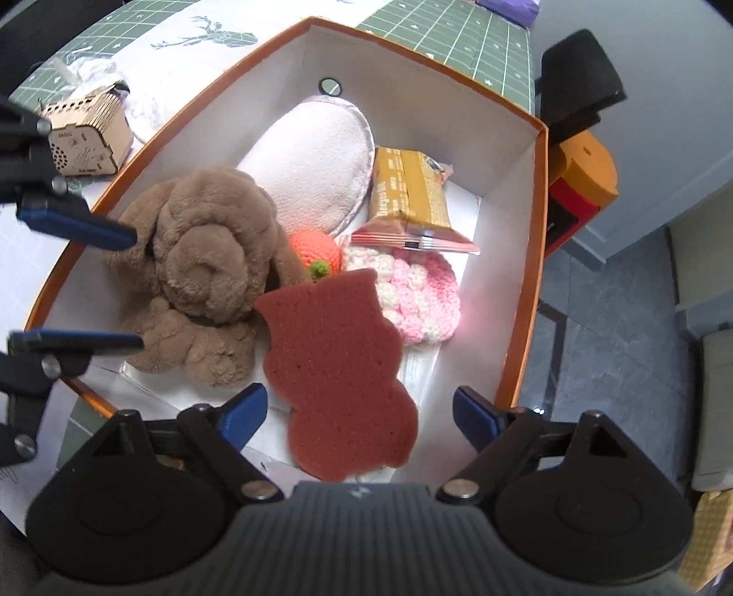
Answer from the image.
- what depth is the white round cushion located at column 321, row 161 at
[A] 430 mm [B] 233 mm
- [B] 233 mm
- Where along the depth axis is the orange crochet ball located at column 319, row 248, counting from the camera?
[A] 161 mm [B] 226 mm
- [B] 226 mm
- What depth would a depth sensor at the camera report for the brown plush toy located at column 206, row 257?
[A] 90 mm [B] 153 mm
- [B] 153 mm
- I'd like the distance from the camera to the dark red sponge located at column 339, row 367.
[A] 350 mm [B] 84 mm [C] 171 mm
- [C] 171 mm
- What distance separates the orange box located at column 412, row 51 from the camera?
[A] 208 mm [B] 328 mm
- [A] 208 mm
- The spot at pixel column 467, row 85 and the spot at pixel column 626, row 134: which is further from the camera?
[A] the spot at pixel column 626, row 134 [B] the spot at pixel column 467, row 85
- [A] the spot at pixel column 626, row 134
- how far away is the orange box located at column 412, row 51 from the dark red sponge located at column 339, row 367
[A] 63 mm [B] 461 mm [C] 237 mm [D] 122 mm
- [C] 237 mm
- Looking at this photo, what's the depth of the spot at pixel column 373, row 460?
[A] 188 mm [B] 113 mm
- [A] 188 mm
